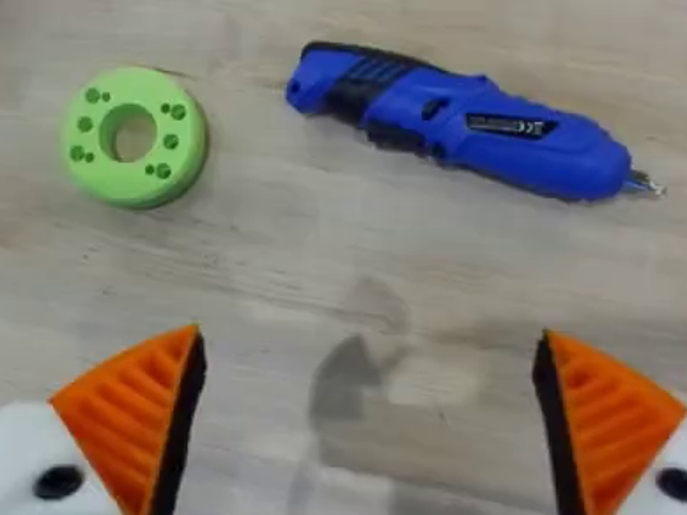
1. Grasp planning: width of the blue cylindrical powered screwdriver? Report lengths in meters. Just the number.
0.05
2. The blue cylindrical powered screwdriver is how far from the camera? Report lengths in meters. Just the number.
0.37
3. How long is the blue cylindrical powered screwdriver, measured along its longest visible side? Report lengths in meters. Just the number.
0.22
